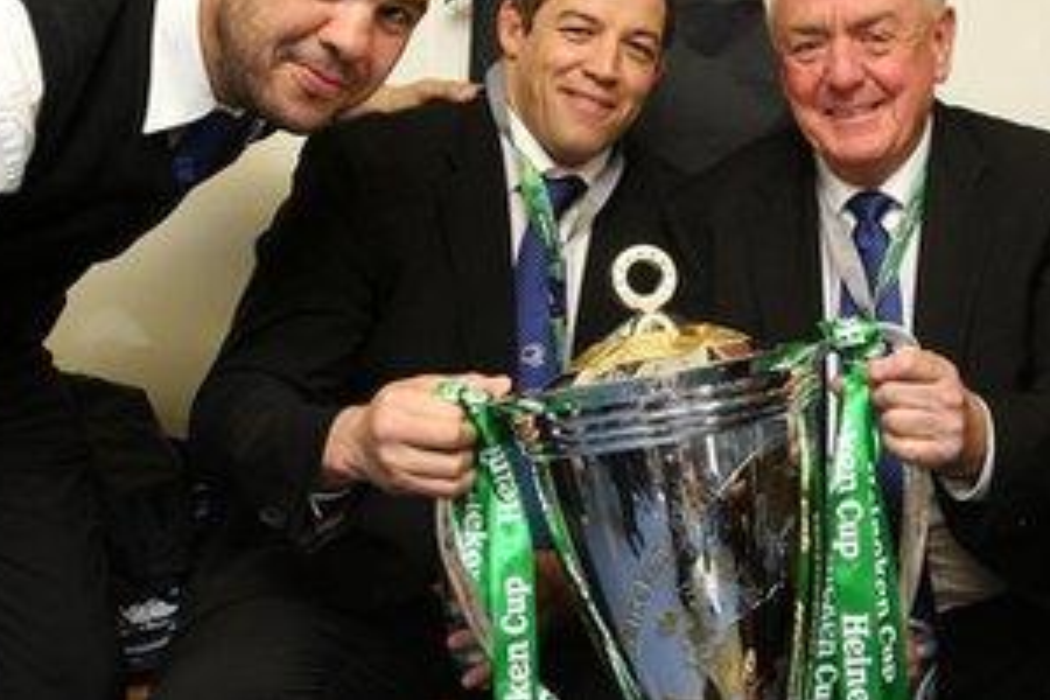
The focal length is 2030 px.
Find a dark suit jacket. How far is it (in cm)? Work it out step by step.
Pixel: (376, 323)
Opposite edges: (257, 540), (491, 117)
Apparent size = √((491 − 257)² + (540 − 117)²) = 483 px
Real size ≈ 49.1 cm
Distance from the camera = focal length × real size ÷ apparent size = 2030 × 49.1 ÷ 483 = 206.4 cm
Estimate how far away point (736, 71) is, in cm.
237.1
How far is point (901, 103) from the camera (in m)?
1.962
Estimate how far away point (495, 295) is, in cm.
205.3
